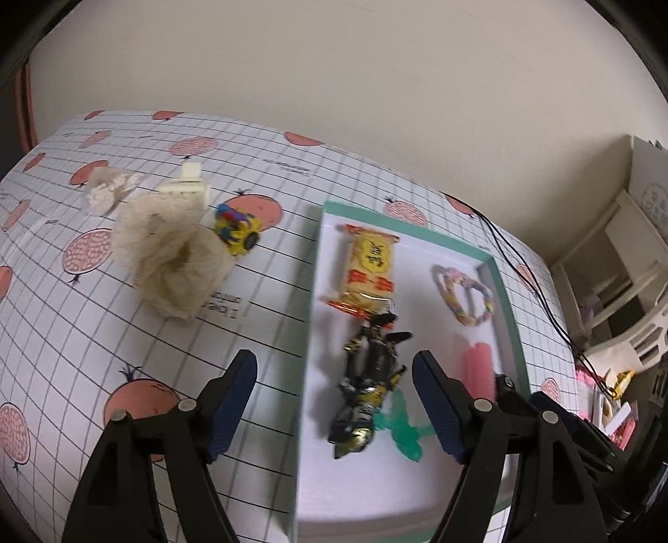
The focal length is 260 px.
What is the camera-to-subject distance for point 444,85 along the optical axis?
0.29m

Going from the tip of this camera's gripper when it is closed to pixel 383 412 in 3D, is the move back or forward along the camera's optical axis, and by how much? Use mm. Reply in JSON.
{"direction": "forward", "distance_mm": 43}

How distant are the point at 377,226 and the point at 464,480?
0.815 ft

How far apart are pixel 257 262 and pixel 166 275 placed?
0.273 ft

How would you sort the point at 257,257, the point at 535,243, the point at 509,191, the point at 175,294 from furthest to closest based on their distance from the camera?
the point at 535,243 > the point at 509,191 > the point at 257,257 > the point at 175,294

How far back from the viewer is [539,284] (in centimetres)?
36.3

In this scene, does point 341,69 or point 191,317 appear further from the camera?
point 341,69

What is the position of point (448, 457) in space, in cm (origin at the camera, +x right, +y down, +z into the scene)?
(9.8, 14.4, 16.6)

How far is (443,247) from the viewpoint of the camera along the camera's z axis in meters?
0.29

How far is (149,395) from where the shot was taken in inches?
5.31

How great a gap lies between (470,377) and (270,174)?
0.32m

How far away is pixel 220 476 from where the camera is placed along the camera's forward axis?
4.82 inches

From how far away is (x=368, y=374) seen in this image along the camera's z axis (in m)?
0.16

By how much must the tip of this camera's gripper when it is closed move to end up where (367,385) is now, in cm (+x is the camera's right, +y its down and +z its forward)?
(2.2, 2.8, 2.5)

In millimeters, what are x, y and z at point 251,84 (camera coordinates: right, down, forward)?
(-143, -359, 331)

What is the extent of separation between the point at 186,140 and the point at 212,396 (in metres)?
0.39

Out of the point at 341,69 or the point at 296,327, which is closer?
the point at 296,327

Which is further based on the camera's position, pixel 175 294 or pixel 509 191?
pixel 509 191

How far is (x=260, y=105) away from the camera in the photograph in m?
0.36

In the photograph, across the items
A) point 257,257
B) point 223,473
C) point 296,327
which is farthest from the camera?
point 257,257

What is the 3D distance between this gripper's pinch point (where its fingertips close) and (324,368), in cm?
6.0

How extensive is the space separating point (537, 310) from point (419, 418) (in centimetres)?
30.8

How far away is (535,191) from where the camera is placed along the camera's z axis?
0.38 metres

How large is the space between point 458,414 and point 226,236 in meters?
0.20

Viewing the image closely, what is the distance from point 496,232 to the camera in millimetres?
381

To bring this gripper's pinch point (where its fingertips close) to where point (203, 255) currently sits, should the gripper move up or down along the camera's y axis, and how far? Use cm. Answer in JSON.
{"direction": "up", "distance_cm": 5.9}

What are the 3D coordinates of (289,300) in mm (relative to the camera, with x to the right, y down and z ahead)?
(-36, 11, 210)
